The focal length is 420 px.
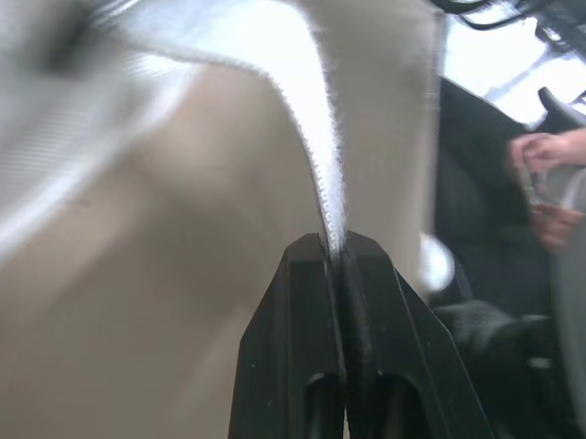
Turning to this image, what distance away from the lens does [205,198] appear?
13.8 cm

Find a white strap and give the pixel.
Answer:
(316, 156)

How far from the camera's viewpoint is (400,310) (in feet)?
0.22

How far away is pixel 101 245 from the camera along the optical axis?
11.2 cm

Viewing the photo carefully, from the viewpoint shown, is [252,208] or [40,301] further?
[252,208]

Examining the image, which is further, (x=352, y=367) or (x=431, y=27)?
(x=431, y=27)

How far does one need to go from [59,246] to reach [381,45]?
0.24m

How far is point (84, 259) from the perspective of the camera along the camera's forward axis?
10.8 centimetres

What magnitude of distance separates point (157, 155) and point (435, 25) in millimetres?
292

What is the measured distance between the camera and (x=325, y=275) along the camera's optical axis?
7.2 centimetres

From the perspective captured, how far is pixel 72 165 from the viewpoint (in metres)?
0.12

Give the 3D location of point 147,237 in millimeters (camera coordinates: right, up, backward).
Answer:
(-42, -5, -120)

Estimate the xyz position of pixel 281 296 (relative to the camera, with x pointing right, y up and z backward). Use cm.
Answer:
(-0.2, -1.3, -6.9)

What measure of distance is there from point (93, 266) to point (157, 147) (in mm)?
48

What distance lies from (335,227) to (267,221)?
6.7 centimetres

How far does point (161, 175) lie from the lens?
0.13 m

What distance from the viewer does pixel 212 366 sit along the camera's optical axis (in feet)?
0.36

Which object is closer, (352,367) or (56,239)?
(352,367)
